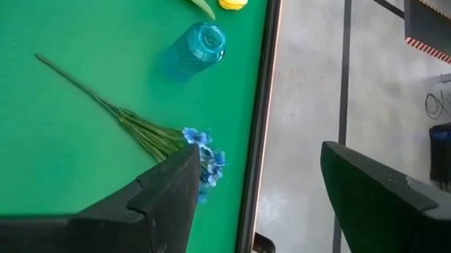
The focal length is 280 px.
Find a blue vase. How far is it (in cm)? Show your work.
Pixel: (196, 51)
Endpoints: (179, 37), (208, 67)
Size in the image = √((208 − 179)² + (67 − 37)²) = 42 px
True size ≈ 5.3 cm
Distance from the camera = focal length × true size ÷ size in the image = 280 × 5.3 ÷ 42 = 35.3 cm
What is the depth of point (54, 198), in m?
0.35
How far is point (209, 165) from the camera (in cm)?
40.8
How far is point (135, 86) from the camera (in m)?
0.41
